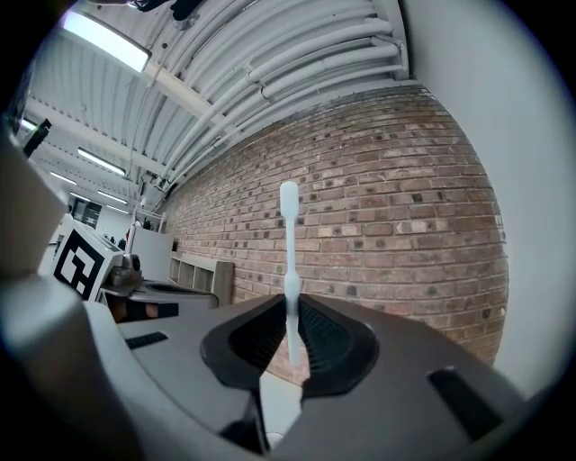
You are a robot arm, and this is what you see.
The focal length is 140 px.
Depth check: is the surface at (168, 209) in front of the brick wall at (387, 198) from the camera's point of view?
no

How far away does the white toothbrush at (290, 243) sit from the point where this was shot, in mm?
111 millimeters

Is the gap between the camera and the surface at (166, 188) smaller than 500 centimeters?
yes

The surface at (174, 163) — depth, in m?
1.555 meters

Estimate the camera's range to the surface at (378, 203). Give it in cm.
49.1 centimeters

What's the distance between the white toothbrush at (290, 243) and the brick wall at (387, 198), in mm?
550 millimeters

